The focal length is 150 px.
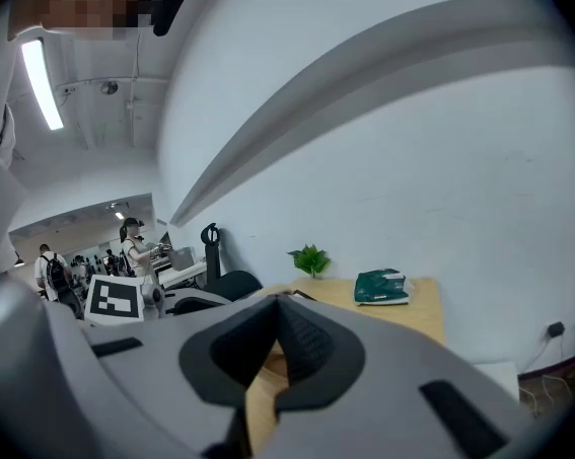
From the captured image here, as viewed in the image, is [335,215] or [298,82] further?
[335,215]

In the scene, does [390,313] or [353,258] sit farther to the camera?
[353,258]

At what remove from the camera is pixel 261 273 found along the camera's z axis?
3.443ft

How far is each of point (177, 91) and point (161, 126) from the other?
3.319ft

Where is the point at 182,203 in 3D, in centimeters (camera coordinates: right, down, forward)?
(-116.4, -28.3, 145.6)

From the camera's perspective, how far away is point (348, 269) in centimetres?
62.2

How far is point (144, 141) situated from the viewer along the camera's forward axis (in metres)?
2.040

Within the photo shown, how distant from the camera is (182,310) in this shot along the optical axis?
6.97 inches

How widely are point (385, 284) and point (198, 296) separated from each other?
1.661 feet

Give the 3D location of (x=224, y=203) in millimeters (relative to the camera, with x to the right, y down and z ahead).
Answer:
(-492, -205, 1127)

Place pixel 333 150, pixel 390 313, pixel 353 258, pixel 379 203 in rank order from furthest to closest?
pixel 353 258
pixel 333 150
pixel 379 203
pixel 390 313

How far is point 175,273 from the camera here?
5.263 ft

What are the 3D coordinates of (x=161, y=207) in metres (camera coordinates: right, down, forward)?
(-2.397, -0.404, 2.370)

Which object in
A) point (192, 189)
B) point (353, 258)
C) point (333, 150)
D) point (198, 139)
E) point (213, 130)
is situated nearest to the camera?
point (333, 150)

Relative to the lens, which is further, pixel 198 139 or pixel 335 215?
pixel 198 139

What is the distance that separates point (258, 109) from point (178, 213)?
2034 mm

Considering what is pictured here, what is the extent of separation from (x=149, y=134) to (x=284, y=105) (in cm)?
327.6

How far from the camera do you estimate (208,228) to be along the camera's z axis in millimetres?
1155

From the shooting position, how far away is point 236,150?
756mm

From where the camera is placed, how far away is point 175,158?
1.291 metres

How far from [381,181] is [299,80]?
1.417ft

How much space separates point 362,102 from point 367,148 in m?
0.163

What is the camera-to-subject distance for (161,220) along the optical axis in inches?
92.76
